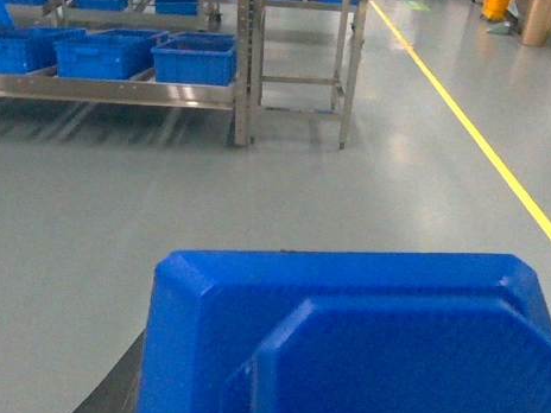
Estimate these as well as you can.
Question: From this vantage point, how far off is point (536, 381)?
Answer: 0.057 meters

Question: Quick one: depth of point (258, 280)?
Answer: 0.069 meters

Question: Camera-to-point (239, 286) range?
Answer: 0.068 meters

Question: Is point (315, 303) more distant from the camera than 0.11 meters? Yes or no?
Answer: No

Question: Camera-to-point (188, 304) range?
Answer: 0.068 meters

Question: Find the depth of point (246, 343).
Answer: 0.067 meters

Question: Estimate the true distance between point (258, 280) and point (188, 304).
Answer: 0.010 meters

